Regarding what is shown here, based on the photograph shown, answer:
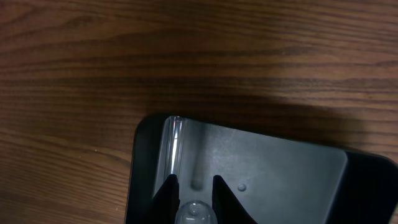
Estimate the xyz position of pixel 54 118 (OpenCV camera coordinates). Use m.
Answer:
(-0.141, 0.006, 0.201)

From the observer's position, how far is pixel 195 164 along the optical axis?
187 millimetres

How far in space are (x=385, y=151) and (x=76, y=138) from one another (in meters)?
0.286

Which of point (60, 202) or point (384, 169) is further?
point (60, 202)

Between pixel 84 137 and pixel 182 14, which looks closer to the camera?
pixel 182 14

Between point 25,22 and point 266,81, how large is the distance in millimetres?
228

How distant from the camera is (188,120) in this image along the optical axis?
18.0 cm

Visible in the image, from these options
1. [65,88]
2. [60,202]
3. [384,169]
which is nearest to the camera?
[384,169]

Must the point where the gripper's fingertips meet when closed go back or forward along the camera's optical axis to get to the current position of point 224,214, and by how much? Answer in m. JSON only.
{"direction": "back", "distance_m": 0.027}

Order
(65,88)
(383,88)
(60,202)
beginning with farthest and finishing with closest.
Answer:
1. (60,202)
2. (65,88)
3. (383,88)

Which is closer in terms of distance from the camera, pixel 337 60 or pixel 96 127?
pixel 337 60

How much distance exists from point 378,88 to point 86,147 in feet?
0.885

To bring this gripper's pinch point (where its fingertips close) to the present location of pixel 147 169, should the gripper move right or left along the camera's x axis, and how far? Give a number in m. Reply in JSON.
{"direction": "left", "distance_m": 0.044}

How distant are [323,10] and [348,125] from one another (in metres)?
0.098

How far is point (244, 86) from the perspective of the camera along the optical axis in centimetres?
17.6

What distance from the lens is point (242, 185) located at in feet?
0.617

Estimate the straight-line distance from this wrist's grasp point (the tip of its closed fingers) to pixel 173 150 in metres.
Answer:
0.092

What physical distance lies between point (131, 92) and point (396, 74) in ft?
0.736

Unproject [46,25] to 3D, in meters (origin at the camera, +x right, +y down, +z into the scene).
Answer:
(-0.138, -0.081, 0.185)

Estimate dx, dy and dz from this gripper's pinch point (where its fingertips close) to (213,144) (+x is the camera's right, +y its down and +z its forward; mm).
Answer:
(16, -7, 86)

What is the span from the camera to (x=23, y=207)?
0.224 meters

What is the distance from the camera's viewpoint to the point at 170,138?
185mm

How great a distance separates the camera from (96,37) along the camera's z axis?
0.182 m

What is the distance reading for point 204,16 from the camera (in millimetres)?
169

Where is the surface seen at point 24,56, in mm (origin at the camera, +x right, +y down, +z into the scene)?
(-165, -54, 192)

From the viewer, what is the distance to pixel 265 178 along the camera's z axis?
18.5cm

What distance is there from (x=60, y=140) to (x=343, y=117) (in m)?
0.267
